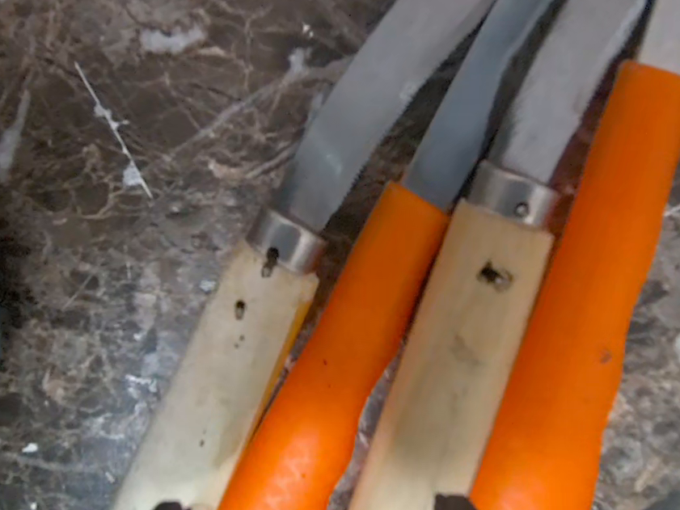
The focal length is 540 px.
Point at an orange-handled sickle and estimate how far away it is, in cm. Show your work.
Position in the image: (533, 492)
Edge pixels: (530, 320), (623, 346)
Apparent size = √((623 - 530)² + (346 - 320)²) = 97 px
Real size ≈ 2.0 cm
Distance = focal length · real size / apparent size = 540 · 2.0 / 97 = 11.1 cm
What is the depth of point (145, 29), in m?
0.13
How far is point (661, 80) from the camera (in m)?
0.10
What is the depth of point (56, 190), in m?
0.14
